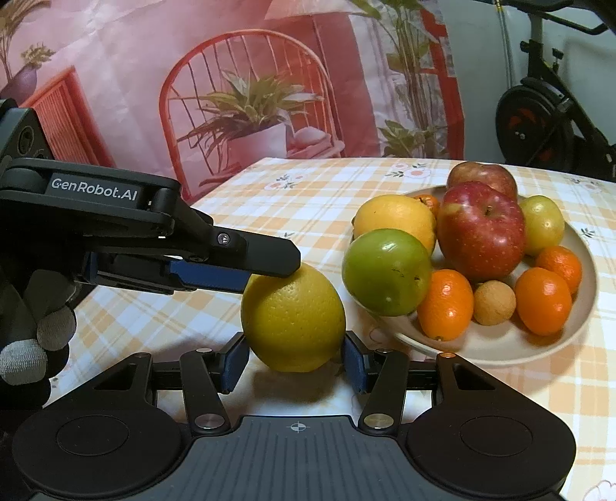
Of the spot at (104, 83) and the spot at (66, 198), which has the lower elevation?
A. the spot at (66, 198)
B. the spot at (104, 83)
A. the spot at (66, 198)

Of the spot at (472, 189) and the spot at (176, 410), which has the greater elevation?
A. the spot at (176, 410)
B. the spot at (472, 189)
B. the spot at (472, 189)

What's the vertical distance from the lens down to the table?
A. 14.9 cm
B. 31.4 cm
A. 14.9 cm

